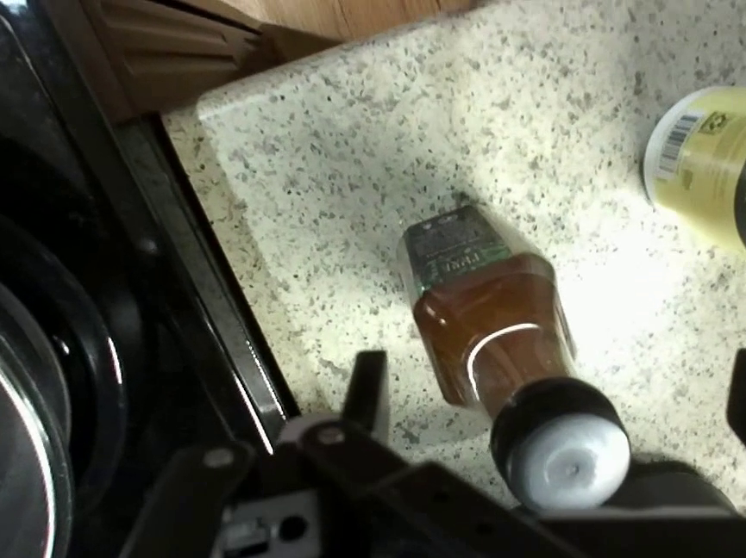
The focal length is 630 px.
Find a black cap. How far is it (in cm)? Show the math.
Position in the image: (558, 433)
Endpoints: (501, 473), (618, 419)
Size in the image = sqrt((618 - 501)^2 + (473 - 419)^2) = 129 px
Physical size ≈ 3.9 cm
Depth = focal length * physical size / size in the image = 630 * 3.9 / 129 = 19.0 cm
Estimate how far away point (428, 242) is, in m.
0.322
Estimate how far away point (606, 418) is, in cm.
18.8
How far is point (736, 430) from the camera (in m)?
0.160
